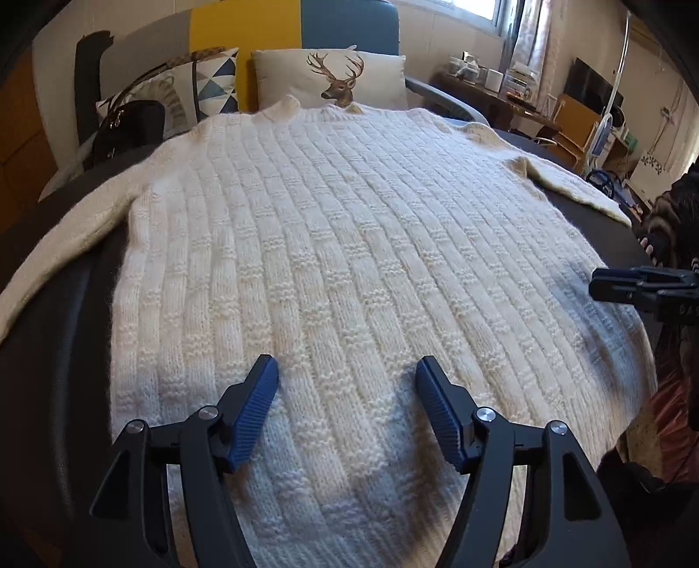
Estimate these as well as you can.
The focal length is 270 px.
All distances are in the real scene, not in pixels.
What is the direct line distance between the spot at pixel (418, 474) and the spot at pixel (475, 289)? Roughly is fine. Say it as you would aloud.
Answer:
eleven centimetres
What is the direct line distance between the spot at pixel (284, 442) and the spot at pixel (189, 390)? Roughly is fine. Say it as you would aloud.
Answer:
five centimetres
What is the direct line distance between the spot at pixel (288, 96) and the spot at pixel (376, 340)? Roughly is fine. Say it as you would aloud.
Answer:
thirty-seven centimetres
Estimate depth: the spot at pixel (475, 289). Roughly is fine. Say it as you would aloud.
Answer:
fifteen centimetres
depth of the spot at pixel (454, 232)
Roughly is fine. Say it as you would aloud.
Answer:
eighteen centimetres
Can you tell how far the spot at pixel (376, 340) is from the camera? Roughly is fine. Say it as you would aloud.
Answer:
twelve centimetres
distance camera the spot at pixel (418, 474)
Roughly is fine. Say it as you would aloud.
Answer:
nine centimetres
